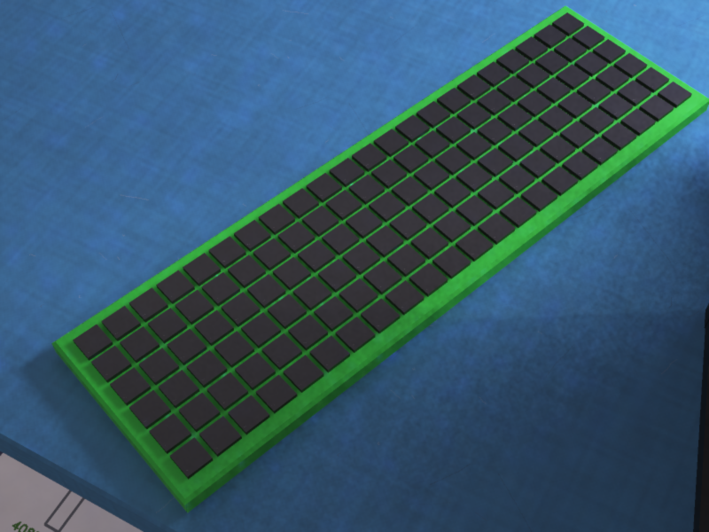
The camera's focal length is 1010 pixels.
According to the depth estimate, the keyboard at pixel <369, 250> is twenty-four inches from the camera.
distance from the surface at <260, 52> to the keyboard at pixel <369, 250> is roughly eight inches
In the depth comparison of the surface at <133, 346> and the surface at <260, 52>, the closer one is the surface at <133, 346>.
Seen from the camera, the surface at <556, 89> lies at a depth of twenty-seven inches.
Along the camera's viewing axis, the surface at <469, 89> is twenty-seven inches out.
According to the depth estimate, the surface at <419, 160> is twenty-five inches from the camera.
